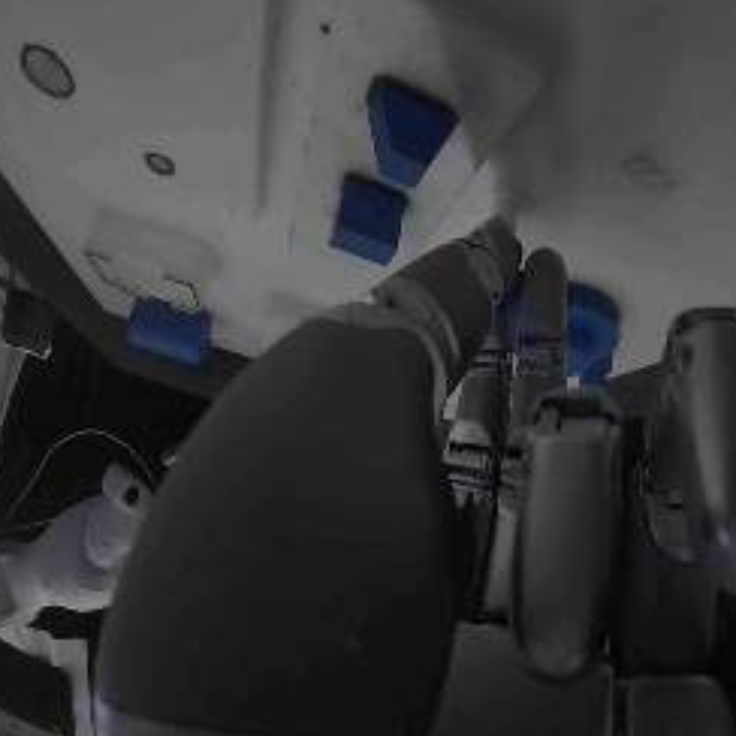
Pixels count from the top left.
**Question:** Tell me the distance from the viewpoint to the spot at <631, 279>.
[A] 9.1 cm [B] 15.5 cm
**Answer:** B

**Question:** For the spot at <653, 276> and the spot at <73, 303>, which is farther from the camera?
[A] the spot at <653, 276> [B] the spot at <73, 303>
**Answer:** B

**Question:** Along the viewing direction, how far away is the spot at <128, 119>?
[A] 6.9 cm [B] 12.5 cm
**Answer:** B

